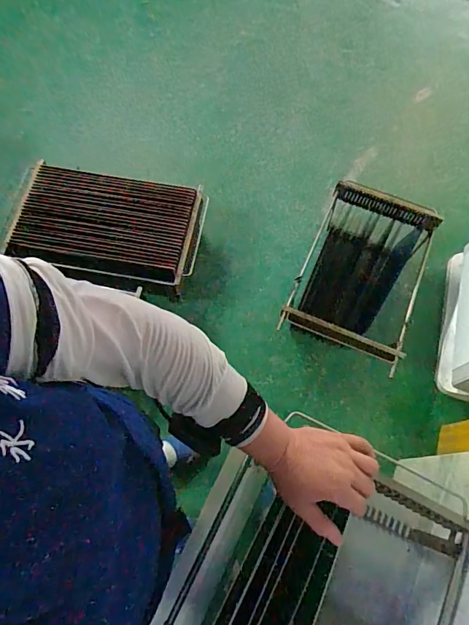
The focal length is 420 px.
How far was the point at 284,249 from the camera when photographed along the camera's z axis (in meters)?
1.79

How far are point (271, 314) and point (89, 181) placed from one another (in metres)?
0.88

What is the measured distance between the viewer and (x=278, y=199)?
6.314 feet

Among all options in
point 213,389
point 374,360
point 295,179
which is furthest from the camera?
point 295,179

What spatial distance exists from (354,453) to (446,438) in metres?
1.08

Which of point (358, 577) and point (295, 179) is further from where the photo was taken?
point (295, 179)

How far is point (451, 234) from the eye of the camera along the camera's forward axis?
184.7cm

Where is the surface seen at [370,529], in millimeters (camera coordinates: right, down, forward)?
(301, 480, 929)

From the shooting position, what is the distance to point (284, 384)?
157.8cm

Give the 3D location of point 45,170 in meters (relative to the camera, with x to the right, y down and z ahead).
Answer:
(-0.748, -0.565, 1.675)

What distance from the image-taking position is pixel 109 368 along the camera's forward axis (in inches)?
15.22

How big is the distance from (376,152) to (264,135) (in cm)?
54.4

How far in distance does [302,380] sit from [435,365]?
517mm

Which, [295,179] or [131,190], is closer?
[131,190]

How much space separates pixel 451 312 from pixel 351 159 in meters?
0.84

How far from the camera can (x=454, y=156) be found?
1925mm

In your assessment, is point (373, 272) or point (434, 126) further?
point (434, 126)

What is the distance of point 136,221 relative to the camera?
158.6 centimetres

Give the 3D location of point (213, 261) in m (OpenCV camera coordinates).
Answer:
(-0.090, -0.219, 1.799)

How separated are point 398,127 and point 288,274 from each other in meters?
0.94

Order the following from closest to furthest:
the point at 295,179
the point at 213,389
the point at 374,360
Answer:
the point at 213,389
the point at 374,360
the point at 295,179

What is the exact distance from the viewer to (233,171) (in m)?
2.01

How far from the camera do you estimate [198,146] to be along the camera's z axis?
2.08m
